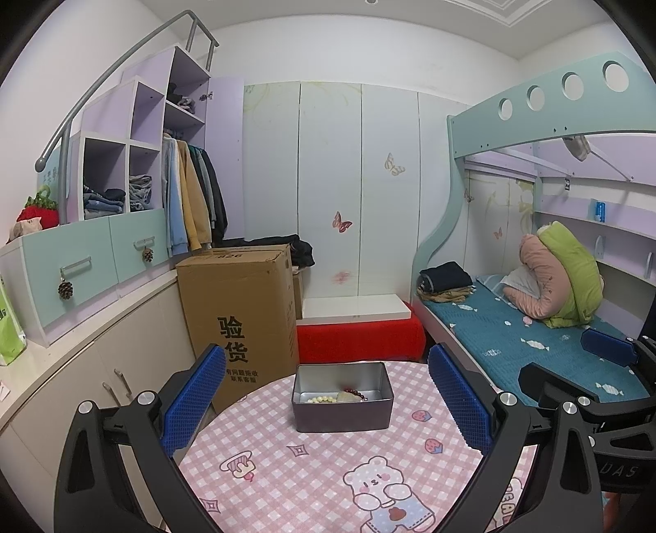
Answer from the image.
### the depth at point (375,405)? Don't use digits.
thirty-three centimetres

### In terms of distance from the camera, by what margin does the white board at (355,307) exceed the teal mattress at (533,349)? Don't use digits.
sixty-nine centimetres

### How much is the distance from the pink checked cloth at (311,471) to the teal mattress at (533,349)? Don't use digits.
one hundred eighteen centimetres

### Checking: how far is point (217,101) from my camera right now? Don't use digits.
one hundred twenty-five centimetres

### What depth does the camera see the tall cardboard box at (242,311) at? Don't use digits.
ninety-six centimetres

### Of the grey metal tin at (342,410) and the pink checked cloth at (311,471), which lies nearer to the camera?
the pink checked cloth

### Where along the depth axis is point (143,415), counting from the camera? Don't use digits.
five centimetres

